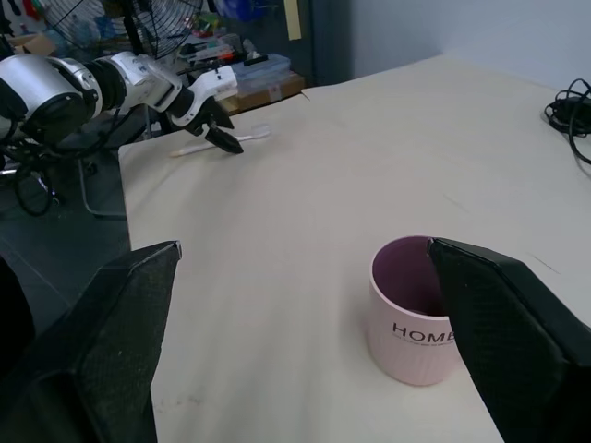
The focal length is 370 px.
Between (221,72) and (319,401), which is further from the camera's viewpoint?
(221,72)

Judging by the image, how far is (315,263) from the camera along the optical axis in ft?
1.370

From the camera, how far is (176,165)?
0.634 metres

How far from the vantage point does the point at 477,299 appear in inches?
3.06

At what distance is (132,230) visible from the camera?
50.4 centimetres

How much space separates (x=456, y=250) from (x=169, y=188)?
548 millimetres

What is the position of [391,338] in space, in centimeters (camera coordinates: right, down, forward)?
(7.4, 8.5, 26.4)

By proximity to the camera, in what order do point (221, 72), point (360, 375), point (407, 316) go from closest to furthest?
1. point (407, 316)
2. point (360, 375)
3. point (221, 72)

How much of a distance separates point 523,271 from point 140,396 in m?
0.081

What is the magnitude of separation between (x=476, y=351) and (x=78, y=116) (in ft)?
1.481

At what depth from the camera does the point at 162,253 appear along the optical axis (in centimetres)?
9.2

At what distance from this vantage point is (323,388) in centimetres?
30.4

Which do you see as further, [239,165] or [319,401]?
[239,165]

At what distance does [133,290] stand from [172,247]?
2.8cm

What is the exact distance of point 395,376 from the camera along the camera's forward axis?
0.295 m

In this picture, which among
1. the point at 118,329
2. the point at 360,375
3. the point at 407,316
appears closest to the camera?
the point at 118,329

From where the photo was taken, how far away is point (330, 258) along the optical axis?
42.0 centimetres

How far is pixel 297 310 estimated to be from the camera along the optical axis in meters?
0.370

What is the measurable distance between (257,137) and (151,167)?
196 mm

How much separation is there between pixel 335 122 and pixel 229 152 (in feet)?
0.712

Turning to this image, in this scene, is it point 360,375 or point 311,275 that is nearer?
point 360,375

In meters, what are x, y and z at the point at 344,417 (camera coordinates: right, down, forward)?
(0.043, 0.154, 0.282)

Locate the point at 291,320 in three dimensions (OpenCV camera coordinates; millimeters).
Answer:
(1, 99, 362)
